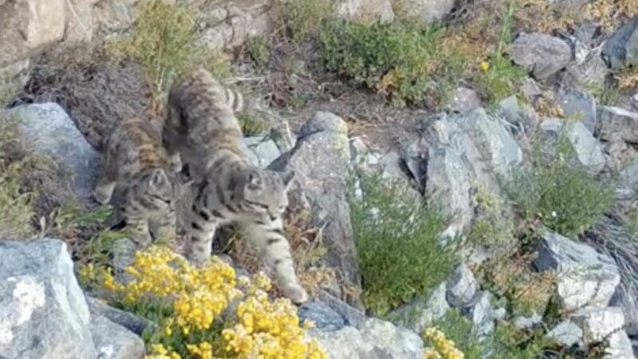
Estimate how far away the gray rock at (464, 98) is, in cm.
1174.2
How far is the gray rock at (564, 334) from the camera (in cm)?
990.6
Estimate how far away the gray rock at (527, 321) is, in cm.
975.0
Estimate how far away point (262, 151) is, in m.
9.547
